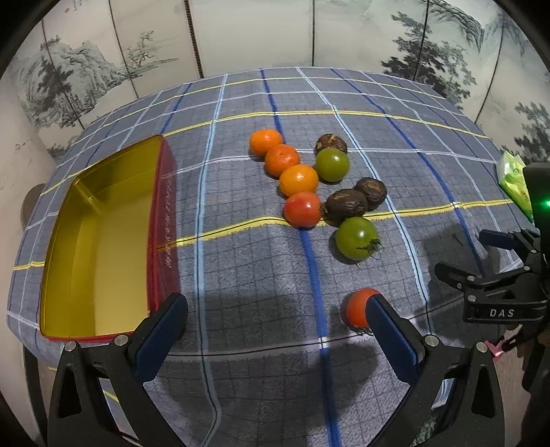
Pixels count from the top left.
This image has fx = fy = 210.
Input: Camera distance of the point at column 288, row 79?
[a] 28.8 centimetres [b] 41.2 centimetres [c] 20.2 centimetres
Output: b
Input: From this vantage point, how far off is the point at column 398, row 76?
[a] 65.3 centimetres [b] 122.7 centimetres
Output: a
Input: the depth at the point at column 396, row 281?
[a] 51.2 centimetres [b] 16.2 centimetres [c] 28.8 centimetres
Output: b
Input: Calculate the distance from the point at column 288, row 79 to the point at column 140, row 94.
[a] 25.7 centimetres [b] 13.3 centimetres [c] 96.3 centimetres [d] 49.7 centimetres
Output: c
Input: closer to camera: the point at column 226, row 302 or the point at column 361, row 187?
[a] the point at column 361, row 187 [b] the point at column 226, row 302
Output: b
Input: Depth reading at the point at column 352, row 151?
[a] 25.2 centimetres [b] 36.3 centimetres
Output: a
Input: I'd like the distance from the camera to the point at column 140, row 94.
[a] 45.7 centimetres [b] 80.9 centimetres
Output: b
